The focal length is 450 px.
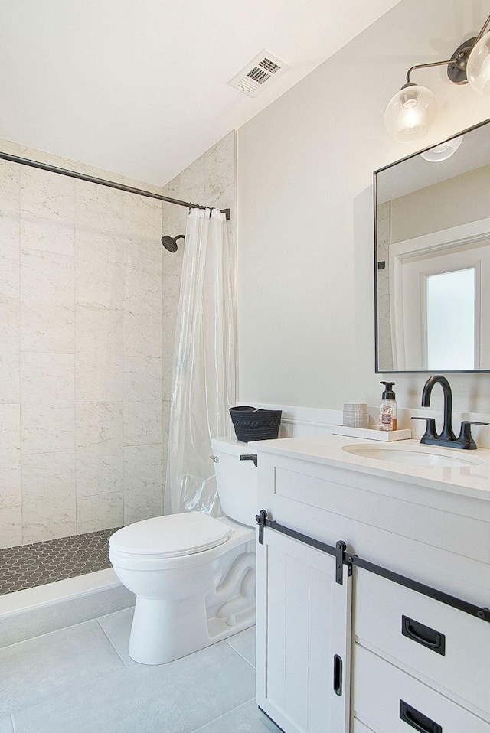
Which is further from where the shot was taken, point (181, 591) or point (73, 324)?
point (73, 324)

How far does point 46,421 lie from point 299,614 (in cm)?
198

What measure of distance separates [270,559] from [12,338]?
2.00 m

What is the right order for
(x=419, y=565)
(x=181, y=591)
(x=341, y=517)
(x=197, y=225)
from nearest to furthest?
(x=419, y=565), (x=341, y=517), (x=181, y=591), (x=197, y=225)

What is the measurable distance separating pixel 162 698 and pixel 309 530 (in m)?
0.83

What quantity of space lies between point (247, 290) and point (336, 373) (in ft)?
2.50

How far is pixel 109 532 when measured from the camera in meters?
2.79

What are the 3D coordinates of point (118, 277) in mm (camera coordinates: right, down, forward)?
(-828, -583, 2920)

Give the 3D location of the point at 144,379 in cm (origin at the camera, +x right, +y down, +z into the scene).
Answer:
(-68, 9, 303)

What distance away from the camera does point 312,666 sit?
115 cm

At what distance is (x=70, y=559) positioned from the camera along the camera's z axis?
2.32 metres

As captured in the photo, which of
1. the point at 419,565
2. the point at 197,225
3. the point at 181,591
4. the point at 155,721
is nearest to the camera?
the point at 419,565

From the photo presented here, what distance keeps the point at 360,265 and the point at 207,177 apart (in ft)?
4.48

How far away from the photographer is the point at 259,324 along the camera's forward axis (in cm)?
225

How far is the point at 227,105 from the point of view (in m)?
2.19

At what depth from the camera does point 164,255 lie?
10.2 feet

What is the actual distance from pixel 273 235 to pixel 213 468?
1215mm

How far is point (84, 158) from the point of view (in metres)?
2.72

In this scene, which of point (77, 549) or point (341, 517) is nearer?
point (341, 517)

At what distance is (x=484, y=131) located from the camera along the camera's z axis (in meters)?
1.32

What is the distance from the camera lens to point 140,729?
1.33m

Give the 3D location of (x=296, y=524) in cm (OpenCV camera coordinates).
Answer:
(14, 44, 123)

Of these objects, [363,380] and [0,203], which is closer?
[363,380]
